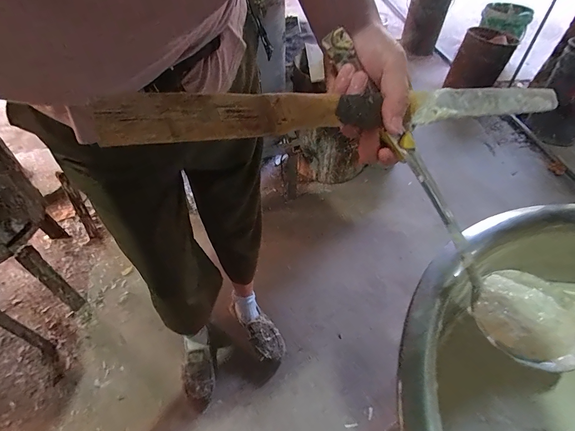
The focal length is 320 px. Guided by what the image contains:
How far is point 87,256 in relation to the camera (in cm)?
125.6

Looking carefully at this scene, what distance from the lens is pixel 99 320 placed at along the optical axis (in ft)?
3.495

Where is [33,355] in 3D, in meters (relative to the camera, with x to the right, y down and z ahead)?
(-0.786, 0.435, 0.998)

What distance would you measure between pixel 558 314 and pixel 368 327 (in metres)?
0.818

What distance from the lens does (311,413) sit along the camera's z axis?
900 millimetres

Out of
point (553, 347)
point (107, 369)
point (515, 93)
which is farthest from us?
point (107, 369)

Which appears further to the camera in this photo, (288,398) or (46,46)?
(288,398)

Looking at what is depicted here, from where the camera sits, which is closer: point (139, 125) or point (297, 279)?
point (139, 125)

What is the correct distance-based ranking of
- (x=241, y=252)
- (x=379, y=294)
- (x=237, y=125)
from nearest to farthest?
1. (x=237, y=125)
2. (x=241, y=252)
3. (x=379, y=294)

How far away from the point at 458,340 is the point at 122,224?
0.538 metres

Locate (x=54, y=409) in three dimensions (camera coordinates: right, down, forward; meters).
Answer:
(-0.654, 0.543, 0.903)

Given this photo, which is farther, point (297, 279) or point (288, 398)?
point (297, 279)

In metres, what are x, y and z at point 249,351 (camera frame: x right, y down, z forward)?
(-0.120, 0.428, 1.015)

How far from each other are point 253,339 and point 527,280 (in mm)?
808

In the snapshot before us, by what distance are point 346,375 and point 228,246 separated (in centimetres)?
52.8

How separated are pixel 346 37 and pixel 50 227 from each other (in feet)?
4.770

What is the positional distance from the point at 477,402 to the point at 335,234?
1006 millimetres

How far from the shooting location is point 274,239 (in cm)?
128.1

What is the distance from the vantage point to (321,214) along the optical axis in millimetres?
1417

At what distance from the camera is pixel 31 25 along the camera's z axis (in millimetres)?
197

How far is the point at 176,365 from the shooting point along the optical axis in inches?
37.51

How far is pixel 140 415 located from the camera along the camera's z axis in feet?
2.917

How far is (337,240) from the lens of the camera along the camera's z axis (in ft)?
4.391
